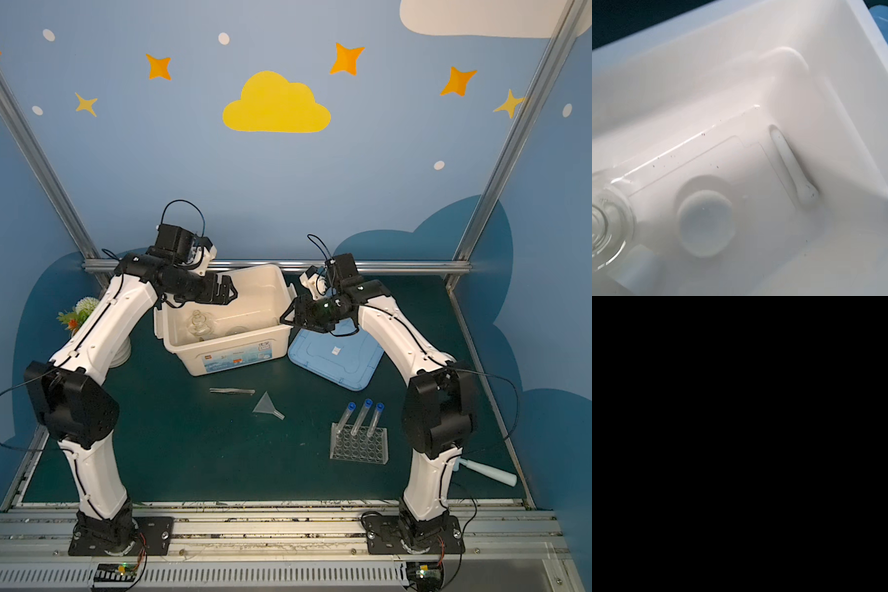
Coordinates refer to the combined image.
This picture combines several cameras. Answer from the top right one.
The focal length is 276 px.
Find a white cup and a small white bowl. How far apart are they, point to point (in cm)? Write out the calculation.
White cup: pixel (639, 274), depth ≈ 27.1 cm
Small white bowl: pixel (705, 222), depth ≈ 31.3 cm
Offset across the image ≈ 6.9 cm
Depth offset = 31.3 − 27.1 = 4.2 cm
Total distance = √(offset across the image² + depth offset²) = √(6.9² + 4.2²) = 8.1 cm
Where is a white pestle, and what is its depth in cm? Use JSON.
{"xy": [790, 166], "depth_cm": 34.1}
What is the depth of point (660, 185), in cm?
30.5
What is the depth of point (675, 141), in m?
0.32
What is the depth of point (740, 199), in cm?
32.8
